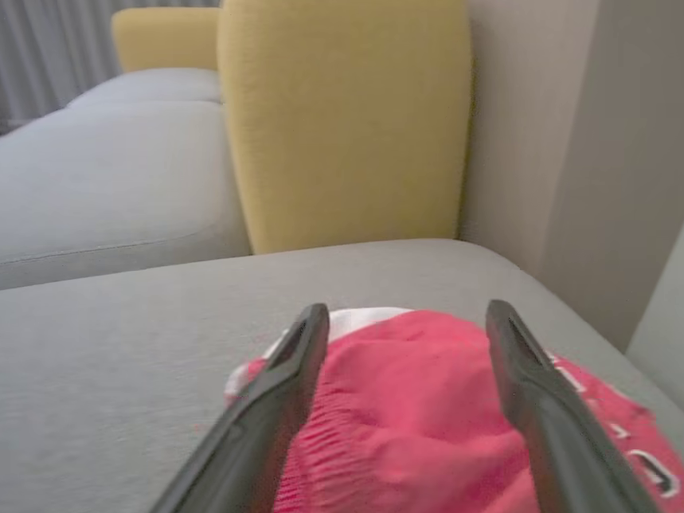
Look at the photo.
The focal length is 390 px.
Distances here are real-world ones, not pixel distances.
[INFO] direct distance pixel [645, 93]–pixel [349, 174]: 341 mm
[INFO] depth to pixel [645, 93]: 377 mm
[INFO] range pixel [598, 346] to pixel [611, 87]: 262 mm
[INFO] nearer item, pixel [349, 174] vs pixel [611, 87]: pixel [611, 87]
